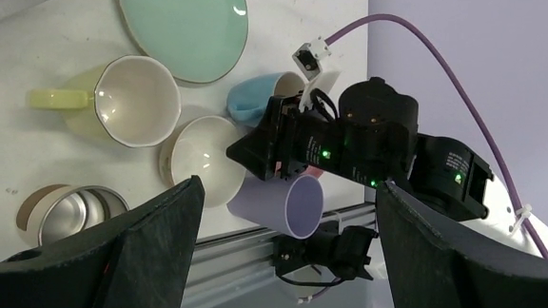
To shove the yellow mug @ (x=126, y=101) toward the middle of the image, which side of it do you press on, right or left?
=> left
A list of the two items meant to run from left to right was accidentally written right to left. Which item heads that mistaken list, the yellow mug @ (x=126, y=101) or the light blue mug @ (x=248, y=97)?
=> the light blue mug
